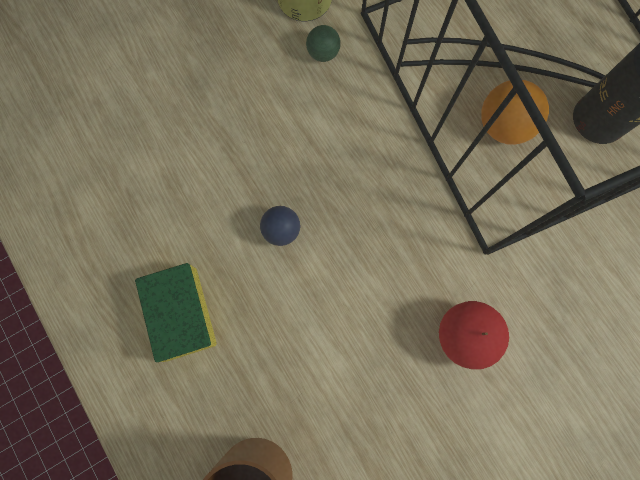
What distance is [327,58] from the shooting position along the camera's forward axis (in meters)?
0.583

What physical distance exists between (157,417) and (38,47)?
17.89 inches

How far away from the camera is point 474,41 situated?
603 mm

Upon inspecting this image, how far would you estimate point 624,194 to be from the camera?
1.870ft

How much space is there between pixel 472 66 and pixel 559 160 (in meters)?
0.115

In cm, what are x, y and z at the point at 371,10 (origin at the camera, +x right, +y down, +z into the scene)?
(6.2, -27.6, 61.1)

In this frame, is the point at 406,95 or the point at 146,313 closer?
the point at 146,313

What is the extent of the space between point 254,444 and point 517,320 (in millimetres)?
299

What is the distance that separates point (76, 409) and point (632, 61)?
1.491 m

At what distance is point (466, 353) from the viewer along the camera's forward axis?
1.576 feet

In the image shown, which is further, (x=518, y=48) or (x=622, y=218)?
(x=518, y=48)

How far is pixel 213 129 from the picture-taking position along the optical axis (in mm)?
586

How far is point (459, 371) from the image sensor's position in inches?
20.85

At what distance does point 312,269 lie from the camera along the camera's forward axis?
0.552 meters

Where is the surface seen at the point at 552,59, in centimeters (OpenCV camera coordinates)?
(27.4, -21.3, 60.0)

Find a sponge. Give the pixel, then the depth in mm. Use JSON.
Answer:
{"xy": [175, 312], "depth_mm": 507}

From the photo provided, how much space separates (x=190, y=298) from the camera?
51.0cm

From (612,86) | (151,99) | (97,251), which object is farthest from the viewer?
(151,99)
